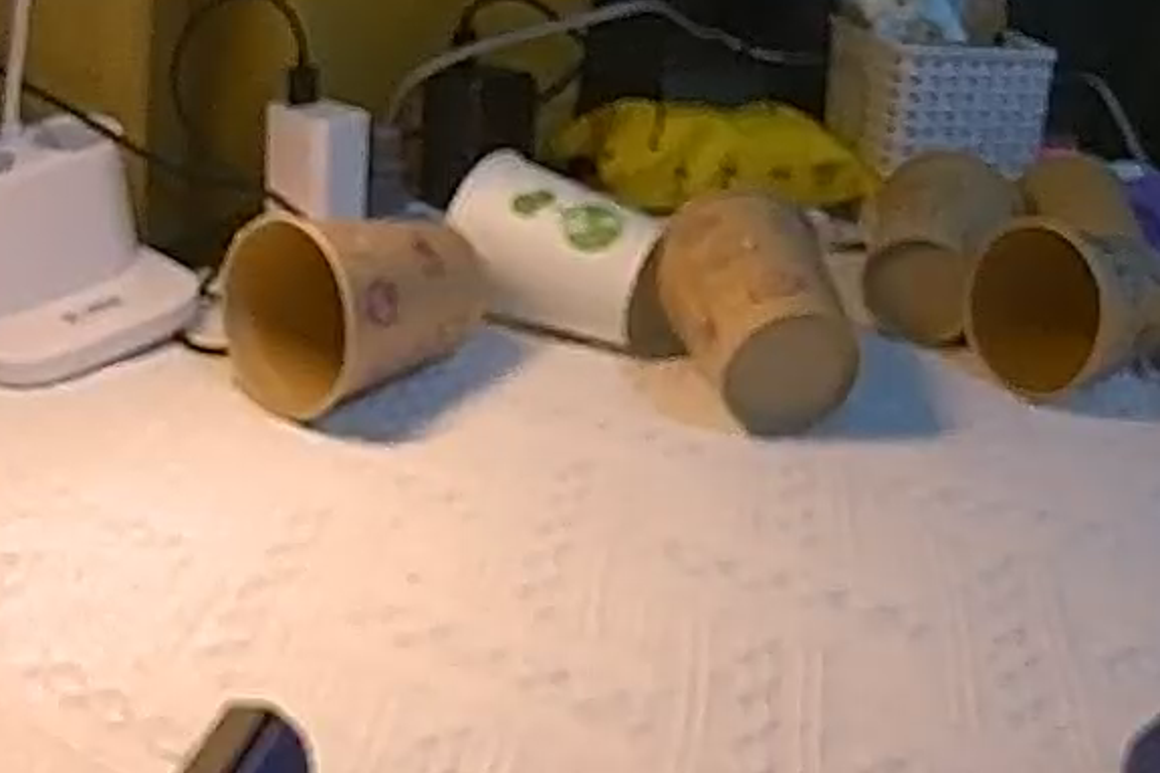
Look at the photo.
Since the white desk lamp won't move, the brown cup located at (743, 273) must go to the left in the image to meet it.
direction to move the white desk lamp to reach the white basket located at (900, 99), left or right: right
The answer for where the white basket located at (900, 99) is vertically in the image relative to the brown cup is up.
